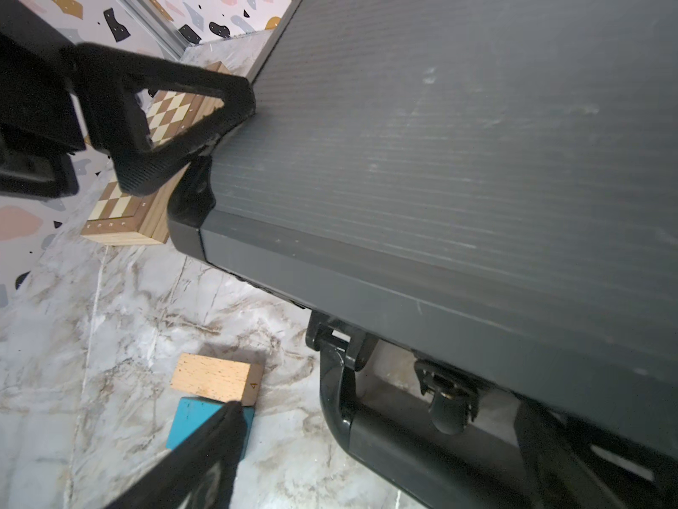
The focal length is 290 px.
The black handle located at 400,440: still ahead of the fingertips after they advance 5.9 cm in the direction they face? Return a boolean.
False
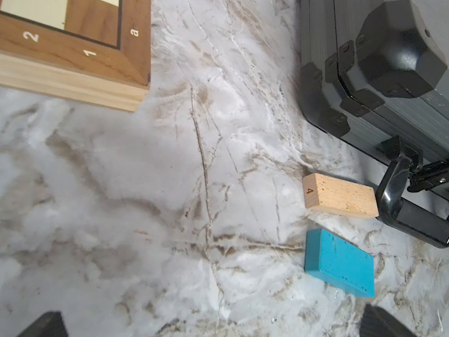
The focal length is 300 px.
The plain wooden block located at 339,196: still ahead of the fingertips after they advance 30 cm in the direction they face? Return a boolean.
False
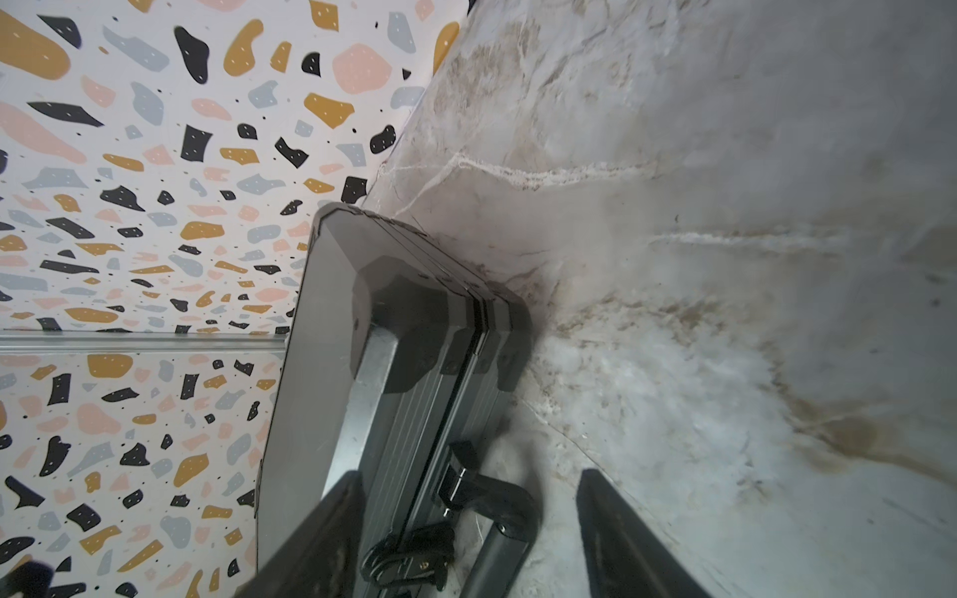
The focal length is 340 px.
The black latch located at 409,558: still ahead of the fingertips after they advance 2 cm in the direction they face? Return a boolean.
True
